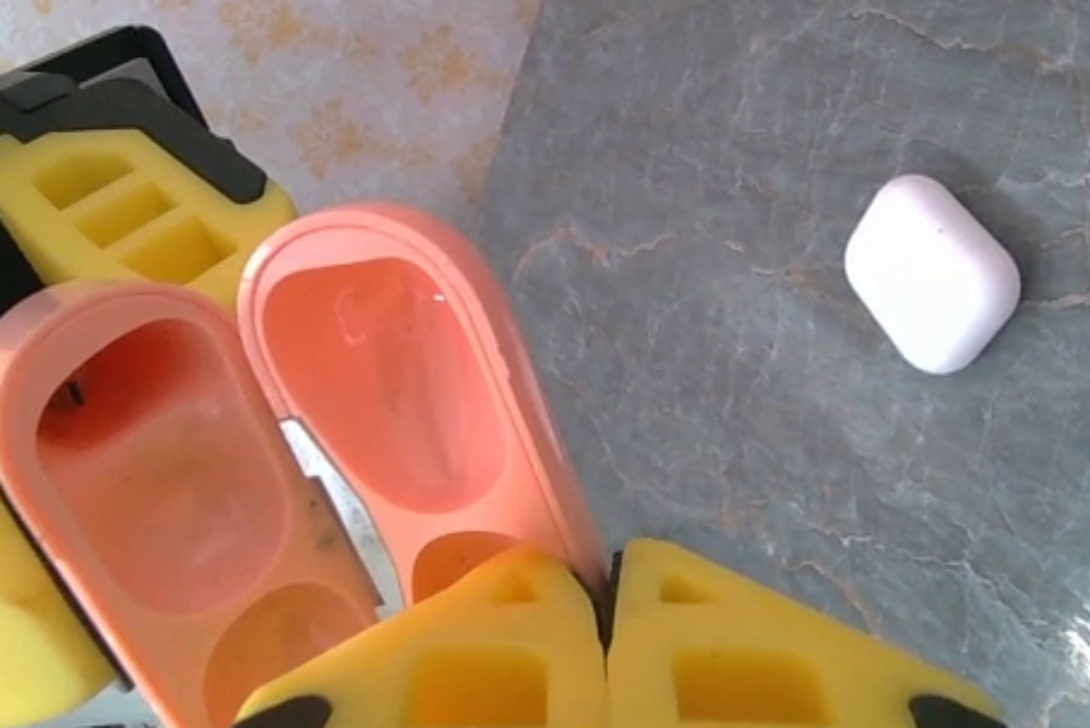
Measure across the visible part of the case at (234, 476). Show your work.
True size ≈ 4.3 cm
Edge pixels: (49, 556), (524, 354)
Apparent size = sqrt((524 - 49)^2 + (556 - 354)^2) = 516 px
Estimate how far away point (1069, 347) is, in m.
0.25
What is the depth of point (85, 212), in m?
0.12
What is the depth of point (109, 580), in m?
0.08
